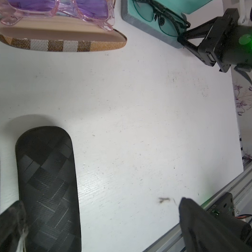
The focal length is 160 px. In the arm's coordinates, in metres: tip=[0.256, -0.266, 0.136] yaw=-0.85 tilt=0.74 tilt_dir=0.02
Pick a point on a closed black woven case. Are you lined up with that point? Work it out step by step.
Closed black woven case: at (47, 186)
Going straight down, the gripper lands at: (62, 172)
Error right in the image ≈ -0.016 m
Error up in the image ≈ -0.012 m
Image right, in the arm's axes = (cos(yaw), sin(yaw)) = (cos(-0.85), sin(-0.85)) = (0.660, -0.751)
Image up, in the arm's axes = (-sin(yaw), cos(yaw)) = (0.751, 0.660)
Move = error right · image right + error up · image up = -0.016 · (0.660, -0.751) + (-0.012) · (0.751, 0.660) = (-0.020, 0.004) m
Goal = tip + move = (0.256, -0.266) + (-0.020, 0.004) = (0.236, -0.262) m
Distance to move = √((-0.020)² + 0.004²) = 0.02040 m
Lined up (within 0.02 m)? 0.02040 ≥ 0.02, so no
